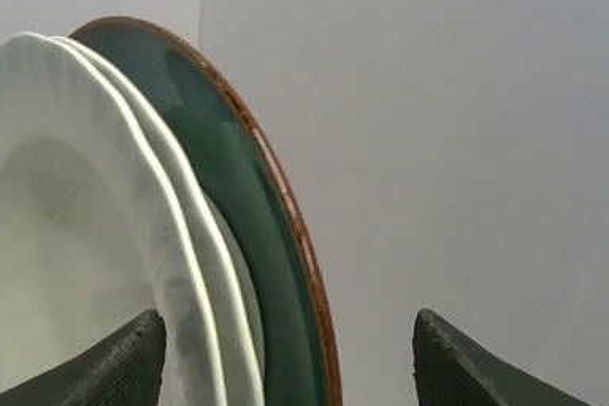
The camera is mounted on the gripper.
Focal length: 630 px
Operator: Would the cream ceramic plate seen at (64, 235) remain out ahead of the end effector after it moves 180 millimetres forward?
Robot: no
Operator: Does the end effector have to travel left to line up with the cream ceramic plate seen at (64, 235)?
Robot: yes
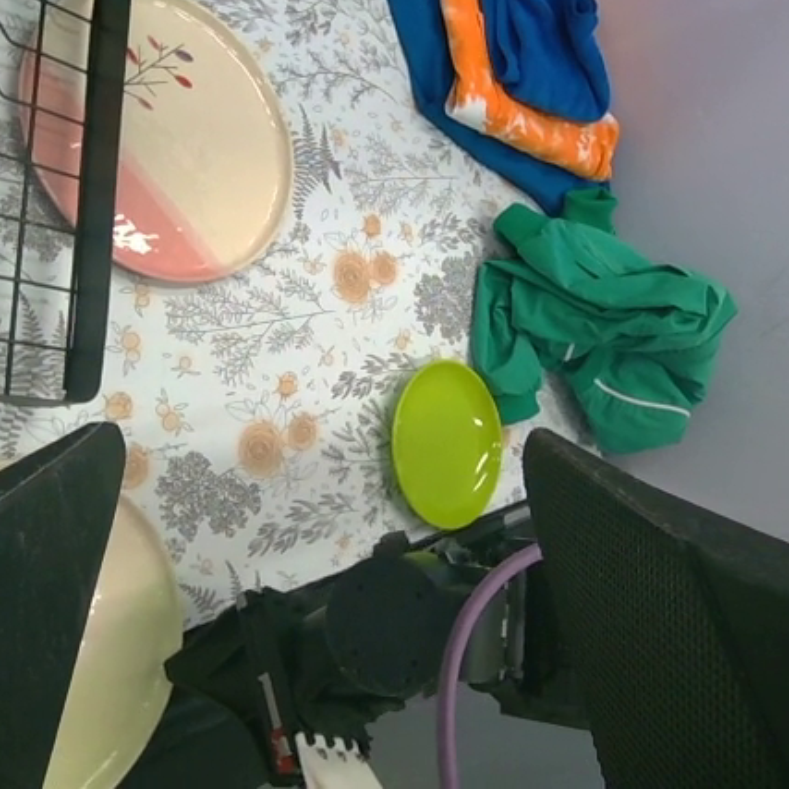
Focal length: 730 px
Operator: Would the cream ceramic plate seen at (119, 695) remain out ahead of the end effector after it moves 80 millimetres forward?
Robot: no
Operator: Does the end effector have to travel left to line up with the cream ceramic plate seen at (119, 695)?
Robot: yes
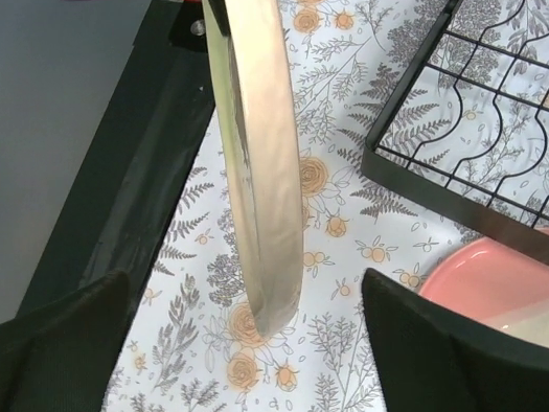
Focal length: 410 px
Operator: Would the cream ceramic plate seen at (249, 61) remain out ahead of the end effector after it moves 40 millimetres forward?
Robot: no
